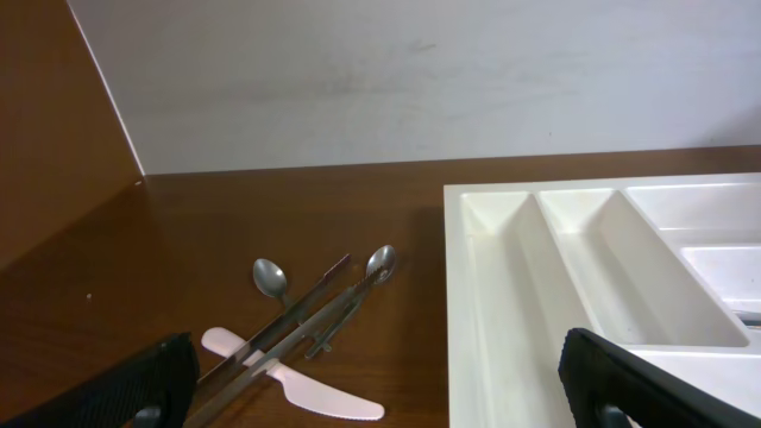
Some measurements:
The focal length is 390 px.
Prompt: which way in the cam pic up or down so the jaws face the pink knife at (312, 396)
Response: Down

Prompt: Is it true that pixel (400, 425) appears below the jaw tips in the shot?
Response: Yes

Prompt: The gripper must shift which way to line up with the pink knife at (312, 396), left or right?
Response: Left

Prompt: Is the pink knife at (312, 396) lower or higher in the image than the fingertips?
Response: Lower

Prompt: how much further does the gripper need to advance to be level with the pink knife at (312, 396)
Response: 0.116 m

